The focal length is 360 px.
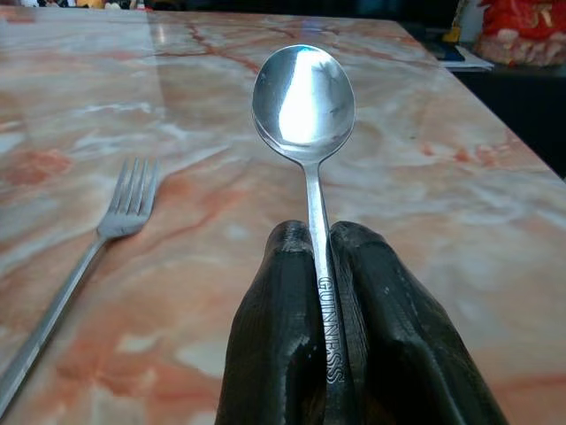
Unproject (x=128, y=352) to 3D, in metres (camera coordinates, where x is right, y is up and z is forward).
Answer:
(-0.057, -0.053, 0.133)

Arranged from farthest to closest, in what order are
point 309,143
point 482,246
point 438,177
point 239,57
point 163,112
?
point 239,57 > point 163,112 > point 438,177 > point 482,246 > point 309,143

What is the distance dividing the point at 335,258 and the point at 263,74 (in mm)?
82

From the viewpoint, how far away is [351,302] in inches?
2.87

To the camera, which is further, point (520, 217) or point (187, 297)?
point (520, 217)

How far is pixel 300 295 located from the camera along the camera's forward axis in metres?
0.07

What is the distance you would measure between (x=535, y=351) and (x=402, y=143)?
0.565 ft

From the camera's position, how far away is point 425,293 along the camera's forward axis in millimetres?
68

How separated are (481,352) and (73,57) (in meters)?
0.52

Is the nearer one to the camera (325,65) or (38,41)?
(325,65)

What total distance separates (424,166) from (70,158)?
0.798 feet

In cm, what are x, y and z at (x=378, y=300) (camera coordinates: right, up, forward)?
(1.7, -1.6, 6.5)

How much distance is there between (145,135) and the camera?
27.6 cm

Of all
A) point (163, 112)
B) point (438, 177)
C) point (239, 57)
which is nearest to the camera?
point (438, 177)

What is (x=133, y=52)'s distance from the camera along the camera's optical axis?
1.538ft

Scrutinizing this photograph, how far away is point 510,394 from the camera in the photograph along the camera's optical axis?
0.408ft

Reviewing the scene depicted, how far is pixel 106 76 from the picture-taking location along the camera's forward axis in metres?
0.39

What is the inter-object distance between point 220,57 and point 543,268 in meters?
0.41

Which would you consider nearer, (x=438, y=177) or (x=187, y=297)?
(x=187, y=297)

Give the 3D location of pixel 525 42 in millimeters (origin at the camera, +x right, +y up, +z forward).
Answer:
(744, 510, 1100)

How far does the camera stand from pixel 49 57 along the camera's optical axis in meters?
0.45

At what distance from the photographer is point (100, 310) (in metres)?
0.15

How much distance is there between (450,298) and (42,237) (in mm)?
197
